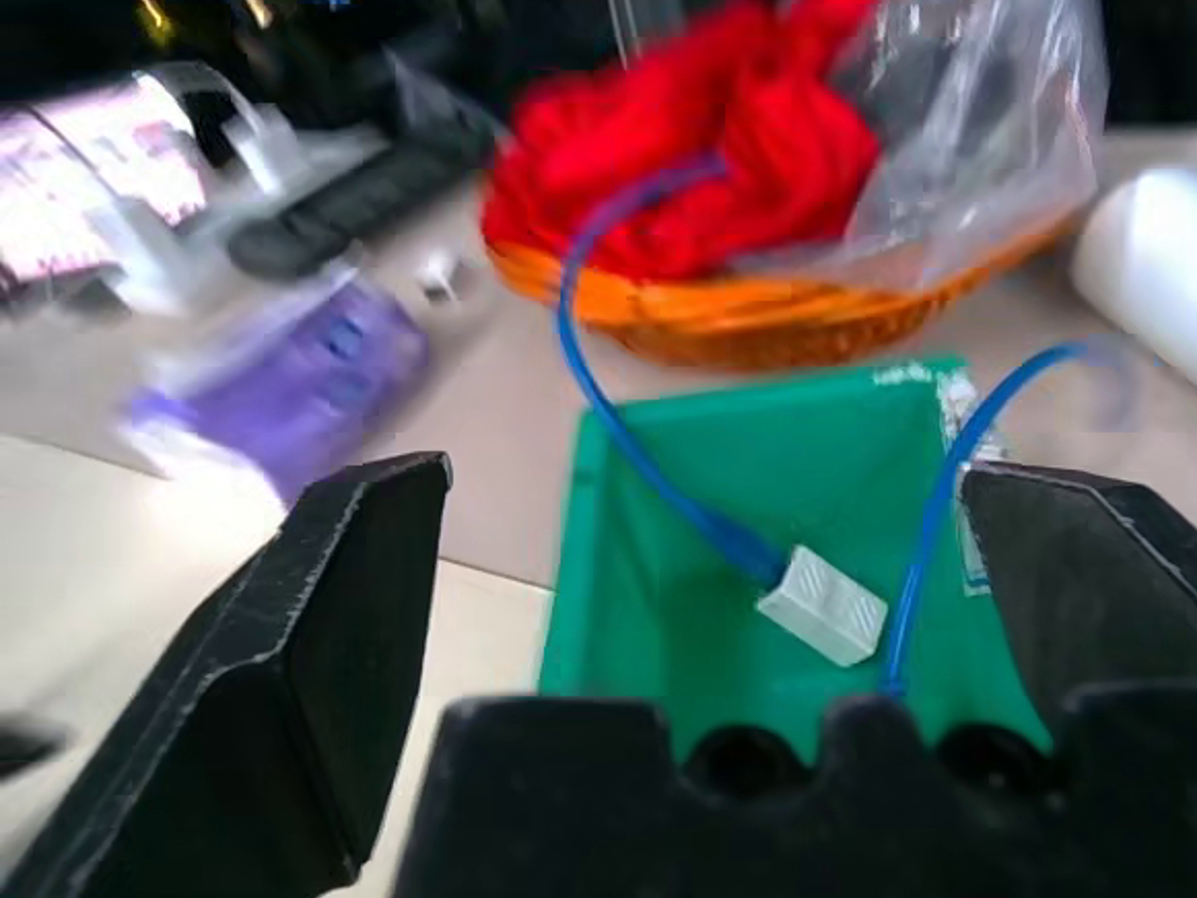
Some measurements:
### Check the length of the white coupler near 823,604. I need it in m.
I'd say 0.033 m.

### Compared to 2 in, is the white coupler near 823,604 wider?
No

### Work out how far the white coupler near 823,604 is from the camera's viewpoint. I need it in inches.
Maybe 9.2 in.

